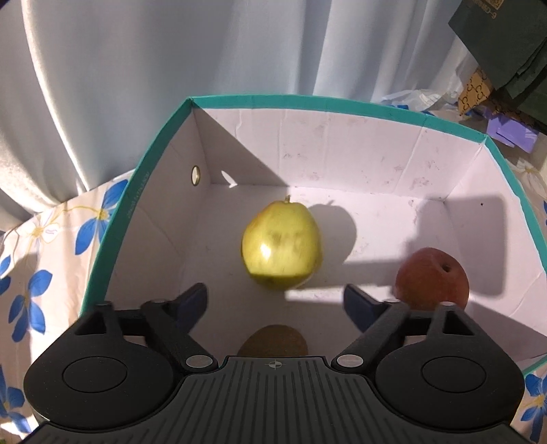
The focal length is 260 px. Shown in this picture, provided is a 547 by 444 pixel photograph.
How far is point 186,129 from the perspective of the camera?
0.192m

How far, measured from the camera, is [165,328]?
0.074m

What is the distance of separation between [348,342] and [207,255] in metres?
0.144

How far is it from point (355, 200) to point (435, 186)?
0.323ft

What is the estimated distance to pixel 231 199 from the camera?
26.2 cm

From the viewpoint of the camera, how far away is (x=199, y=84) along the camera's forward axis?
26.3 centimetres

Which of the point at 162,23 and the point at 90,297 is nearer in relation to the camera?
the point at 90,297

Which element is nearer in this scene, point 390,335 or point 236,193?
point 390,335

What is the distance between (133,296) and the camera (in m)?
0.132

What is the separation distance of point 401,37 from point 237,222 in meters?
0.365

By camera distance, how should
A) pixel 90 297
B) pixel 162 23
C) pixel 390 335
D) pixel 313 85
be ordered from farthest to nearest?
pixel 313 85 → pixel 162 23 → pixel 90 297 → pixel 390 335

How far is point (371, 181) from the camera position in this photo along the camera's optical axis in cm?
25.2

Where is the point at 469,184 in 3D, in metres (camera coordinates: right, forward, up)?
(0.209, 0.212, 0.043)

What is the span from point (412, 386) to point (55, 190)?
39.2 cm

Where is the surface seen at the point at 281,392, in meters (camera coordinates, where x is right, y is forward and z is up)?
(0.002, 0.050, -0.039)

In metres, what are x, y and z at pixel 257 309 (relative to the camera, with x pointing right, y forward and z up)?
(-0.013, 0.200, -0.069)

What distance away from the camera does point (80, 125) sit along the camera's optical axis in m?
0.202

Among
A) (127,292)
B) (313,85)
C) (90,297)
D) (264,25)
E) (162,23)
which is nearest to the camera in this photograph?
(90,297)

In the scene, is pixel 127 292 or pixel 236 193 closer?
pixel 127 292

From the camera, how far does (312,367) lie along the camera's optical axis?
59 mm

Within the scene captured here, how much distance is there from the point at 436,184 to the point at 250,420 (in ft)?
0.945

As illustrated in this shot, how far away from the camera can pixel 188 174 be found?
0.212 meters

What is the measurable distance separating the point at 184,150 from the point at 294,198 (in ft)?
0.396
